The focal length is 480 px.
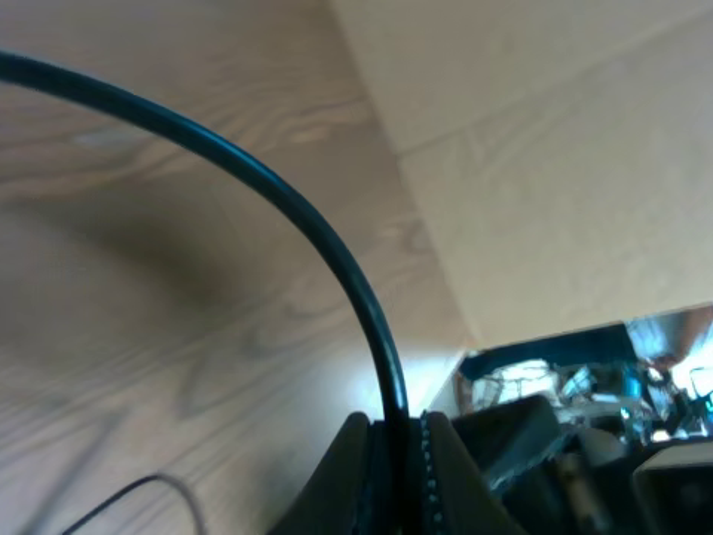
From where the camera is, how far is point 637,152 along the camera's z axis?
674mm

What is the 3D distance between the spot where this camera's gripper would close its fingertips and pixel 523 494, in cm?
16.3

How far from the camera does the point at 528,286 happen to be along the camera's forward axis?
842mm

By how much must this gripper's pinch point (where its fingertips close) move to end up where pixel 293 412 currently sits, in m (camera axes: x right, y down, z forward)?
(-0.077, 0.130, 0.457)

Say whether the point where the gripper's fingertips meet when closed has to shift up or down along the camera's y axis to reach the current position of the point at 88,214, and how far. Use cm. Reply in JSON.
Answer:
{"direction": "up", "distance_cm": 7.9}

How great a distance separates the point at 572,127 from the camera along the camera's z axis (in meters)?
0.708

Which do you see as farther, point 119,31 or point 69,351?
point 119,31

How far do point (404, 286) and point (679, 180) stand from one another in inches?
17.38

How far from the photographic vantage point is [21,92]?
41.9 cm

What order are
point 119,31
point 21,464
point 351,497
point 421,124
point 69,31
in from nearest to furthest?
point 351,497
point 21,464
point 69,31
point 119,31
point 421,124

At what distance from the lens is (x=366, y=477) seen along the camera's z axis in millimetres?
73

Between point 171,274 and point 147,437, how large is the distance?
5.88 inches

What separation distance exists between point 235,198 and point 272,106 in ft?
0.544

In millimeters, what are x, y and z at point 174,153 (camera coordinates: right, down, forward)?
(-188, -118, 519)

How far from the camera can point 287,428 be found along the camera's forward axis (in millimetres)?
541

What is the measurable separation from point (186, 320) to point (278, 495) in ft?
0.675

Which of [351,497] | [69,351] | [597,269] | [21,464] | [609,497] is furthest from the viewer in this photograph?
[597,269]

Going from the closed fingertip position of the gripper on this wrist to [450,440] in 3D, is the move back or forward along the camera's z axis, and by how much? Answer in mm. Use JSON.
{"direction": "back", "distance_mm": 17}

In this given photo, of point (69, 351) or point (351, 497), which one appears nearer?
point (351, 497)

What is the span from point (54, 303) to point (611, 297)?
30.08 inches

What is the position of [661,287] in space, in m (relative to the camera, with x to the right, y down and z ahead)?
(0.487, 0.032, 0.727)

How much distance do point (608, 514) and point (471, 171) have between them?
677 mm

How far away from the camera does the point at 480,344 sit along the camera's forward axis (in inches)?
36.93

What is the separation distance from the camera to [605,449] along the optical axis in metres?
0.219

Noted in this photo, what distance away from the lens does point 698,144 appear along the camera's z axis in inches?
24.83

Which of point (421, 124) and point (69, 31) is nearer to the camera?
point (69, 31)

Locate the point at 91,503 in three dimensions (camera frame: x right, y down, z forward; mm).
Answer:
(-200, 179, 381)
